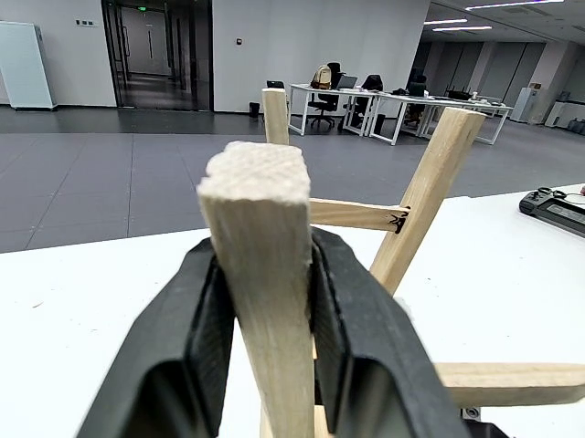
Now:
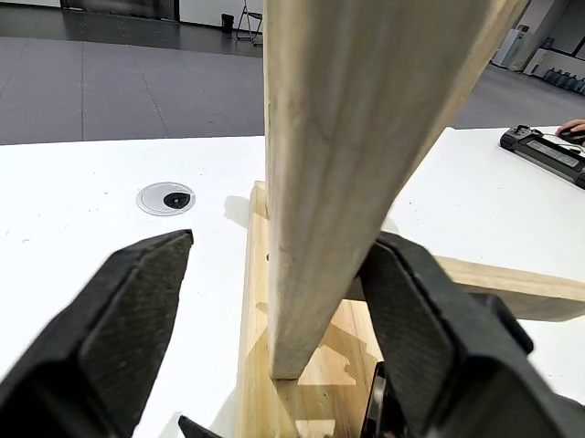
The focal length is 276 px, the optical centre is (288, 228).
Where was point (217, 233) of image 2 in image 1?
hidden
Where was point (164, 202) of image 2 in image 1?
hidden
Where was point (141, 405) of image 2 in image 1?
on the gripper
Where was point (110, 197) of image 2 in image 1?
hidden
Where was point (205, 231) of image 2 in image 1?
hidden
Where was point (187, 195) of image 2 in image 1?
hidden
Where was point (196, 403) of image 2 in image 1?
out of view
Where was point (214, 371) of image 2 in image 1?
out of view
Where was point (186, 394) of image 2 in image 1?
out of view
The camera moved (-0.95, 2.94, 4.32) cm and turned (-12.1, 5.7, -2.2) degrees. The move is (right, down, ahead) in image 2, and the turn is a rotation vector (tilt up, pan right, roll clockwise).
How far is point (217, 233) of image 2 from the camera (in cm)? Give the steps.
Same point in image 1: hidden, so can't triangulate
Depth by eye ≈ 28.3 cm
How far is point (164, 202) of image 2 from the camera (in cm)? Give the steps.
Same point in image 1: hidden, so can't triangulate
Depth by eye ≈ 30.0 cm
